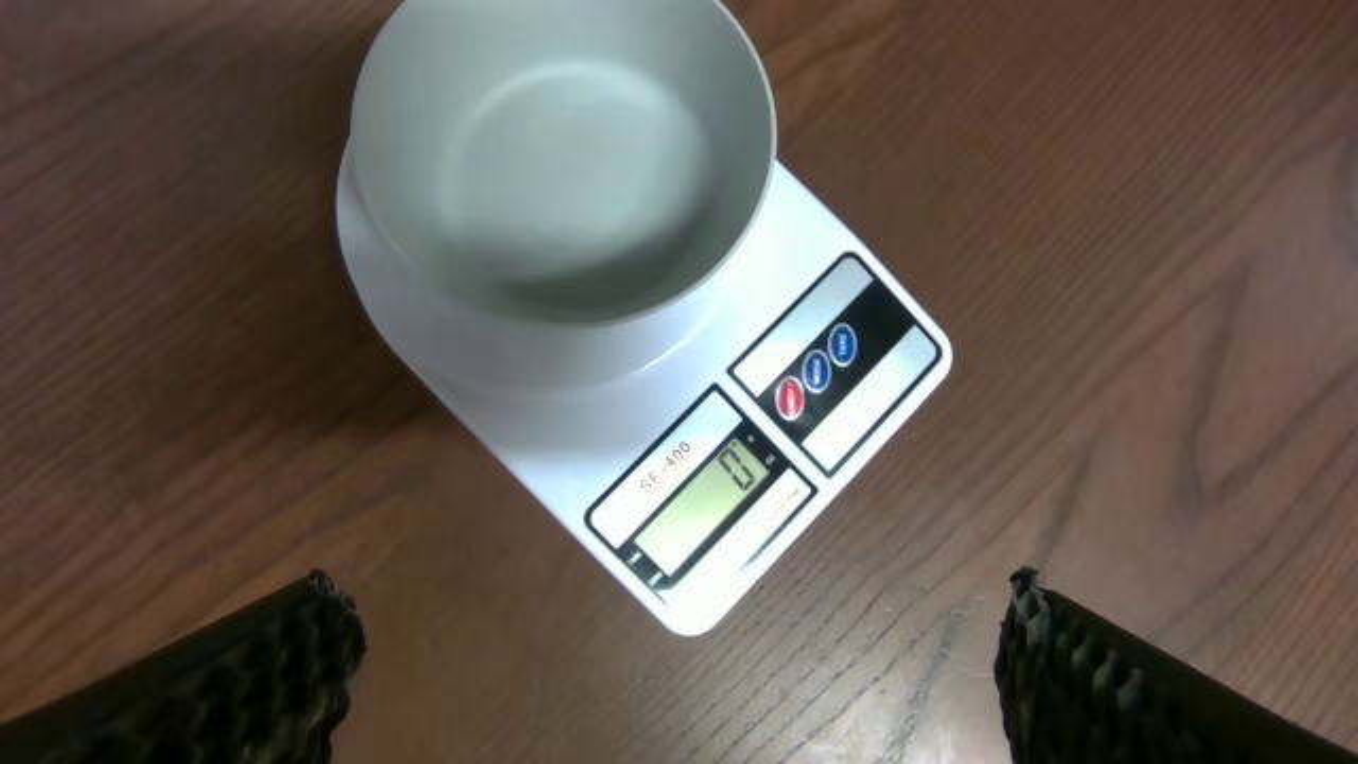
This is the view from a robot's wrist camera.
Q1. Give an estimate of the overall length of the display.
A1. 2.0 inches

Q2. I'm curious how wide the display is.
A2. 0.7 inches

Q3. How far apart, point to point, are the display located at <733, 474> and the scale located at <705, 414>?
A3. 0.9 inches

